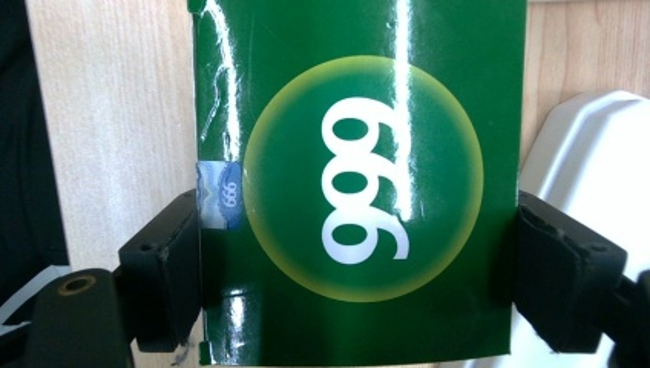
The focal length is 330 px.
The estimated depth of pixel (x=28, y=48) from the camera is 0.228 metres.
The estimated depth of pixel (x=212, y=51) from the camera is 0.061 metres.
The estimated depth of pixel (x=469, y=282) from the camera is 0.069 metres.
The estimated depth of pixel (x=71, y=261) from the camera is 0.151 metres.
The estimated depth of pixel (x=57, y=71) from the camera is 0.140 metres.
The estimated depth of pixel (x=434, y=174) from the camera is 0.065 metres.
